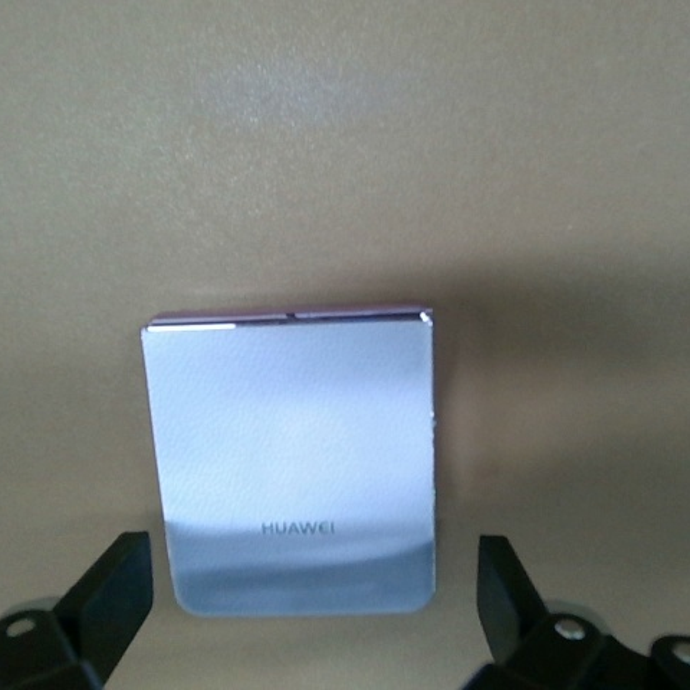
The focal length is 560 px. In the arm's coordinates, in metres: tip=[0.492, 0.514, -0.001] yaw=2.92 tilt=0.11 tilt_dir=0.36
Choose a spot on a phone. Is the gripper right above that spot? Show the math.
Phone: pixel (293, 459)
Going straight down, the gripper lands at: (320, 549)
Error right in the image ≈ -0.004 m
Error up in the image ≈ 0.035 m
Image right, in the arm's axes = (cos(yaw), sin(yaw)) = (cos(2.92), sin(2.92)) = (-0.976, 0.220)
Image up, in the arm's axes = (-sin(yaw), cos(yaw)) = (-0.220, -0.976)
Move = error right * image right + error up * image up = -0.004 * (-0.976, 0.220) + 0.035 * (-0.220, -0.976) = (-0.004, -0.035) m
Goal = tip + move = (0.492, 0.514) + (-0.004, -0.035) = (0.488, 0.479) m
Distance to move = sqrt((-0.004)^2 + (-0.035)^2) = 0.035 m
Lined up (within 0.02 m)? 0.035 >= 0.02, so no
